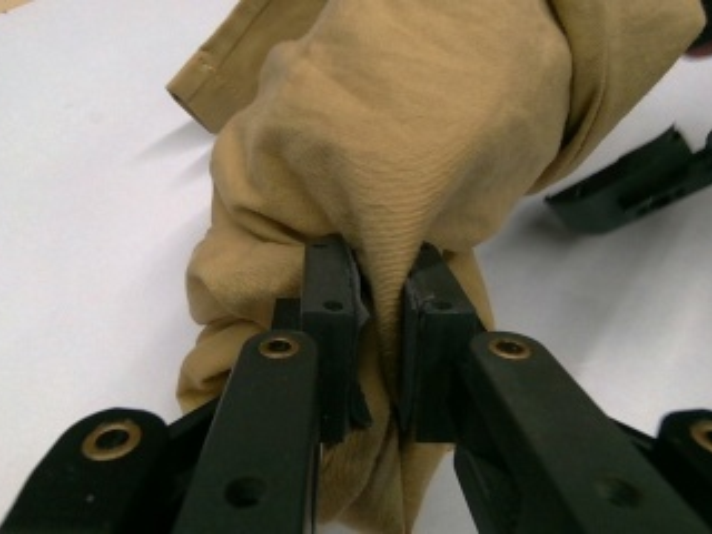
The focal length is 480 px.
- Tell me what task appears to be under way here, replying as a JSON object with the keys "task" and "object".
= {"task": "gripping and handling a piece of fabric, possibly to fold or move it", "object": "tan cloth item"}
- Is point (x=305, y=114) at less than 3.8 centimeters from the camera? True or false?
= False
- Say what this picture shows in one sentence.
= A black gripper is pinching a crumpled tan piece of fabric above a white surface, with another dark object partly visible on the right.
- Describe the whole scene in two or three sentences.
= A black two-jawed gripper reaches in from the bottom of the view and pinches a bunched tan cloth item between its fingertips. The fabric is crumpled over a plain white surface, with a narrower flap of it sticking out at the upper left. Another dark piece of hardware, only partly in view, is at the right edge.
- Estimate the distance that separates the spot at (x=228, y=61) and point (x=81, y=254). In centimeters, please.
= 9.8
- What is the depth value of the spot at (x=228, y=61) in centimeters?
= 19.7
